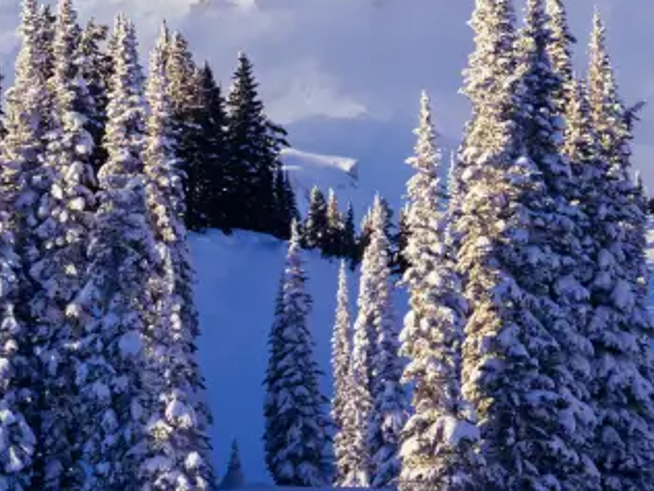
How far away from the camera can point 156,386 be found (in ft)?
127

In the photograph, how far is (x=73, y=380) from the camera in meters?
40.5

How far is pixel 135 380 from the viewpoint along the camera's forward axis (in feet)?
129

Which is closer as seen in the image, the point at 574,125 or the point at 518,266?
the point at 518,266

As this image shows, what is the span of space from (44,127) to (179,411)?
12.6 metres

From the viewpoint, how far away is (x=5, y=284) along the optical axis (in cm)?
4011

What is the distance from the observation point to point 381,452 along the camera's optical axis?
59.6m

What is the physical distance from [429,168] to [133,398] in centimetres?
1203

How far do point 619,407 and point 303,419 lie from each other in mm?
24108

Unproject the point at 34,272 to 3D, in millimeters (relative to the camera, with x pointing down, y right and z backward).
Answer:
(962, -10222, -41495)

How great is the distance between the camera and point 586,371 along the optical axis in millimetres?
37911

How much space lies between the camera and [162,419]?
3857cm

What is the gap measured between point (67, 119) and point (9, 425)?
36.4 ft

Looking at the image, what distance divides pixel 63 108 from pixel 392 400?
24364 mm

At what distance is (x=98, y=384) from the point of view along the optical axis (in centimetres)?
3900

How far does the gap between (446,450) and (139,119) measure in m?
15.3

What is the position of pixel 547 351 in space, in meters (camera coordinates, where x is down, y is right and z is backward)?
(3.13, 6.56, -37.06)

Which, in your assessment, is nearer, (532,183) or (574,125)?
(532,183)

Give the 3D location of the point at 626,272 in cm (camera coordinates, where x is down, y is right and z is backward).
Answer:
(90, 1036, -4311)

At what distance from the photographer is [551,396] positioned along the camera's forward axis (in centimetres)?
3636
